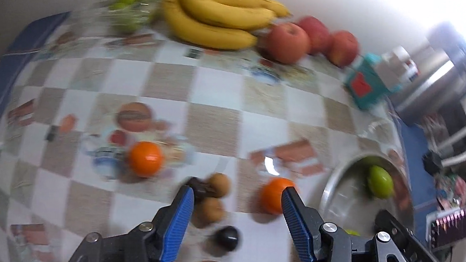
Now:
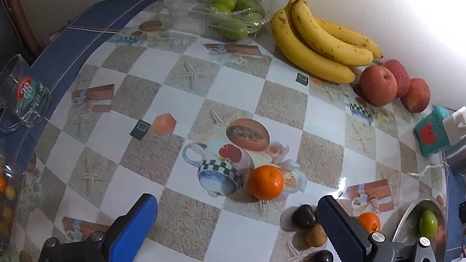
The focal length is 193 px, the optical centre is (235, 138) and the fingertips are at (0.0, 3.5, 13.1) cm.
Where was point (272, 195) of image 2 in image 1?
[149, 170]
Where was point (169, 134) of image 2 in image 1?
[71, 132]
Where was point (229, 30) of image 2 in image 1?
[124, 24]
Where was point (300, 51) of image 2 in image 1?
[189, 26]
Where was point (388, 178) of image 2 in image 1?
[309, 137]
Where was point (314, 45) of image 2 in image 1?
[201, 16]
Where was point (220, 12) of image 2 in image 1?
[113, 10]
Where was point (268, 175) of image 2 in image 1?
[140, 150]
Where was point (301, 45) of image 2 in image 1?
[191, 20]
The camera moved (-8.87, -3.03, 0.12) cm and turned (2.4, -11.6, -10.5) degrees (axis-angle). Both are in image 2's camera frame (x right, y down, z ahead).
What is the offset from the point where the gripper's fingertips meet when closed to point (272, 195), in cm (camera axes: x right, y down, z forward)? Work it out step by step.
Same point in image 1: (149, 170)
Lens distortion: too large to triangulate
Estimated depth ≈ 18.3 cm
Right of the camera ≈ 3.6 cm
Down from the camera ≈ 5.6 cm
From the fingertips = (right, down, depth) - fingertips = (3.6, 5.6, 18.3) - (0.0, 3.5, 13.1) = (3.6, 2.1, 5.2) cm
If I closed now, would that point be between the fingertips? no
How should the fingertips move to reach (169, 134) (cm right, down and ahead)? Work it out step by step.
Same point in image 1: (71, 132)
Lens distortion: too large to triangulate
Estimated depth ≈ 22.2 cm
Right of the camera ≈ -8.0 cm
Down from the camera ≈ -0.4 cm
From the fingertips = (right, down, depth) - fingertips = (-8.0, -0.4, 22.2) - (0.0, 3.5, 13.1) = (-8.0, -3.9, 9.1) cm
If I closed now, would that point be between the fingertips? no
